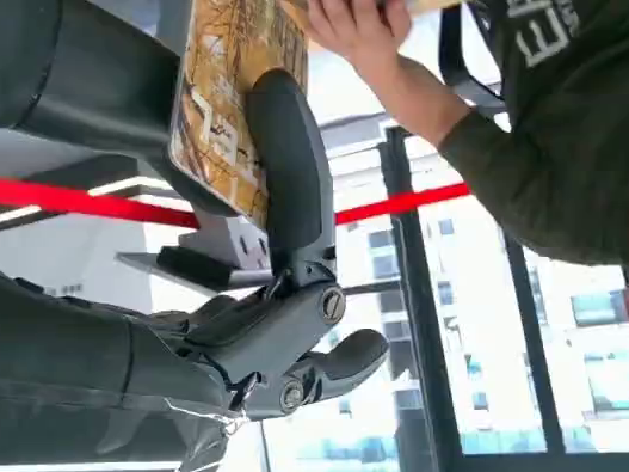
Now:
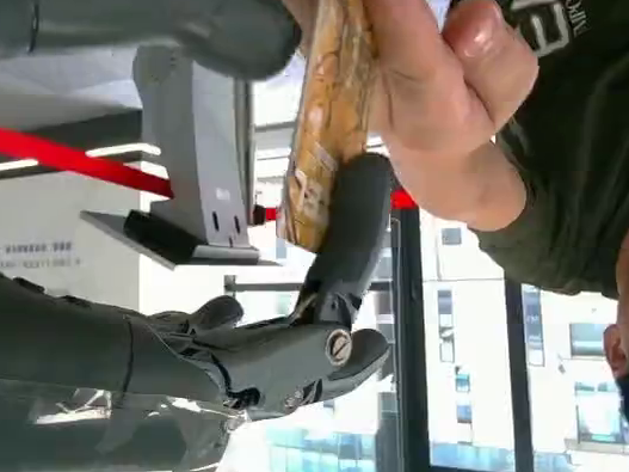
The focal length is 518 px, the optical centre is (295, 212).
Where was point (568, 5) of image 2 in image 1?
[561, 9]
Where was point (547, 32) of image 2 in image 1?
[545, 36]
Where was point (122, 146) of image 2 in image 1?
[120, 182]
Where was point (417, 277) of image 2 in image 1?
[424, 275]
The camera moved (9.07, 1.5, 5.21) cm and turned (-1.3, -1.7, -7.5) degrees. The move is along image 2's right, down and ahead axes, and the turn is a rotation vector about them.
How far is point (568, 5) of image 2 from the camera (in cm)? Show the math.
Match in image 1: (561, 9)
Lens distortion: small
Corrected for the turn = (561, 9) rotated by (1.3, 1.7, 7.5) degrees = (609, 30)
Shift in x = 609 - 568 = 41 px
Pixels from centre = 609 - 295 = 314 px
Depth = (focal length × move right - pixels from centre × move ahead) / shift = (518 × 9.07 - 314 × 5.21) / 41 = (4698.26 - 1635.94) / 41 = 3062.32 / 41 = 74.7 cm
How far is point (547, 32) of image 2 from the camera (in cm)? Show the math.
Match in image 1: (545, 36)
Lens distortion: small
Corrected for the turn = (545, 36) rotated by (1.3, 1.7, 7.5) degrees = (588, 56)
Shift in x = 588 - 547 = 41 px
Pixels from centre = 588 - 295 = 293 px
Depth = (focal length × move right - pixels from centre × move ahead) / shift = (518 × 9.07 - 293 × 5.21) / 41 = (4698.26 - 1526.53) / 41 = 3171.73 / 41 = 77.4 cm
